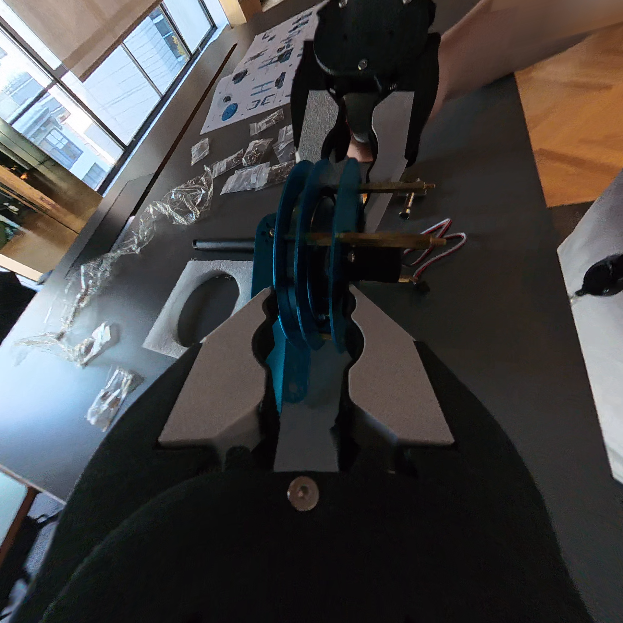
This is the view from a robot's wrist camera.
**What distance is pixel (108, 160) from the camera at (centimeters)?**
331.6

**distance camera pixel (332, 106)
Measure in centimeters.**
18.1

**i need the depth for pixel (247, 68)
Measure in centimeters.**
56.3

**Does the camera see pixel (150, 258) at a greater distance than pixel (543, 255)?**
Yes.

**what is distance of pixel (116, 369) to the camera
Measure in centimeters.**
30.5

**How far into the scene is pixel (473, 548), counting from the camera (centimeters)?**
4.3

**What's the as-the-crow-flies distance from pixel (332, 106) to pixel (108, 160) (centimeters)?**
444.0

